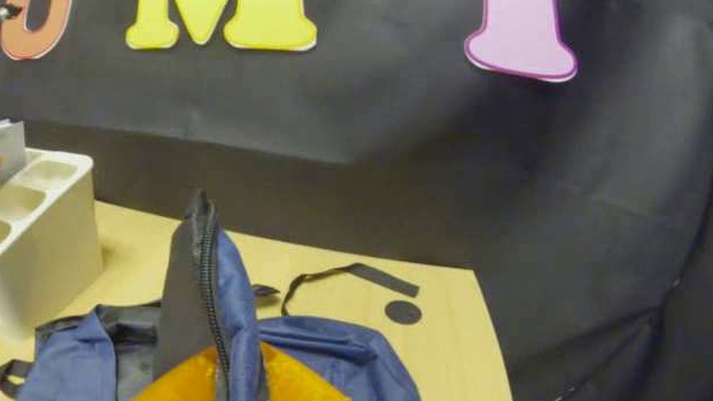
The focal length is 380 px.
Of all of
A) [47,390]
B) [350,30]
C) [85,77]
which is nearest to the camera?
[47,390]

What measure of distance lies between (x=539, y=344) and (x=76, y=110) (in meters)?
1.028

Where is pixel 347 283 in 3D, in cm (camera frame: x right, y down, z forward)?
(-1.0, 13.8, 55.5)

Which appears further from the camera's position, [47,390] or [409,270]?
[409,270]

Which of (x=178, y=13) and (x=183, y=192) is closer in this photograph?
(x=178, y=13)

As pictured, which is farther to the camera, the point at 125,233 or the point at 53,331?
the point at 125,233

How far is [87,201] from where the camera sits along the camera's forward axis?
1.273 feet

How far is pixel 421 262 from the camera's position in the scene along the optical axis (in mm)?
634

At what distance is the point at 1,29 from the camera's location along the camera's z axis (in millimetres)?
524

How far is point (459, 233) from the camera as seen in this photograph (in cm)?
59.3

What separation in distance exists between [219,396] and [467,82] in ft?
1.620

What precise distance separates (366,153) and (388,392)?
1.172 ft

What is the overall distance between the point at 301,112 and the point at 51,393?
50.8 centimetres

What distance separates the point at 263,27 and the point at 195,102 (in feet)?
0.577

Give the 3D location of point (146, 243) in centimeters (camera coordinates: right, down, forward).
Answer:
(-34.4, 8.0, 55.1)

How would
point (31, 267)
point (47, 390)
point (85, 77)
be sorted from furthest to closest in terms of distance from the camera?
point (85, 77), point (31, 267), point (47, 390)

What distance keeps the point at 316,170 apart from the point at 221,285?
16.93 inches

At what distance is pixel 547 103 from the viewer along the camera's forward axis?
46.9 cm

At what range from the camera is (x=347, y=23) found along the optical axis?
47.8 centimetres

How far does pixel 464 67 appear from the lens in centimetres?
46.8

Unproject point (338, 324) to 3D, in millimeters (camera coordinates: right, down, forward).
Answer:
(-14, 152, 394)

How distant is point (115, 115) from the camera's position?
565mm

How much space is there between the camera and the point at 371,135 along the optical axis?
527mm
